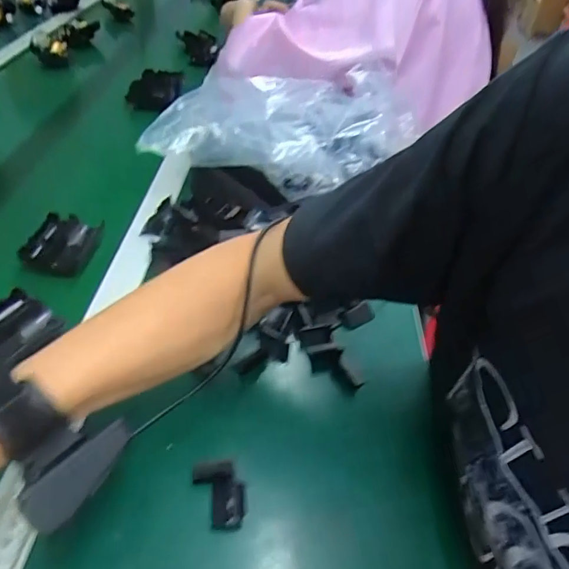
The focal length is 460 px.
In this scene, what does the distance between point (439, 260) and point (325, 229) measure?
75mm

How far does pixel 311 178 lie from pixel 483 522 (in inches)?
15.65

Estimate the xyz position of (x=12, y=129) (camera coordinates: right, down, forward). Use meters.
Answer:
(-0.761, -0.434, 1.286)

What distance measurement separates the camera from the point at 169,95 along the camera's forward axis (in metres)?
0.834

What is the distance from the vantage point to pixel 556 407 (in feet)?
0.679

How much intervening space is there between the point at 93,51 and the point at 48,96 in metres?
0.181

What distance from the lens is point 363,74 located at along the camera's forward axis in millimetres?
565

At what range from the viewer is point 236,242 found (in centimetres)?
35.8

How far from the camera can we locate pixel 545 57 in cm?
21.5

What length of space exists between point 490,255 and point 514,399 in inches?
2.89

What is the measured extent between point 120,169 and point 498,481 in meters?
1.161

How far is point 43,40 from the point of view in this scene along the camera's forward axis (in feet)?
3.069

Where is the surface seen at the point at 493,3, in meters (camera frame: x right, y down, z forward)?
(0.336, -0.451, 0.738)

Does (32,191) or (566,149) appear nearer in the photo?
(566,149)

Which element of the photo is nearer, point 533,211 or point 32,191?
point 533,211

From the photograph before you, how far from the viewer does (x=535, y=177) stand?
0.697 ft

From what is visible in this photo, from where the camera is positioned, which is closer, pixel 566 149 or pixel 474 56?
pixel 566 149

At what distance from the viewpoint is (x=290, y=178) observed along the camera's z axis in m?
0.547

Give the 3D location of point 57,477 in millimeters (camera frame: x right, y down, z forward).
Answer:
(-134, 114, 272)

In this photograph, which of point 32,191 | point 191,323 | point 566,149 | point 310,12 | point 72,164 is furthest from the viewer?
point 32,191

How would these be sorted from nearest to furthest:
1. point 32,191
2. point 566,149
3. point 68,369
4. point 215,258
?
point 566,149
point 68,369
point 215,258
point 32,191

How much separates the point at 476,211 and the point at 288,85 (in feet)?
1.299

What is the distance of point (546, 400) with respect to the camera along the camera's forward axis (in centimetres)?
21.1
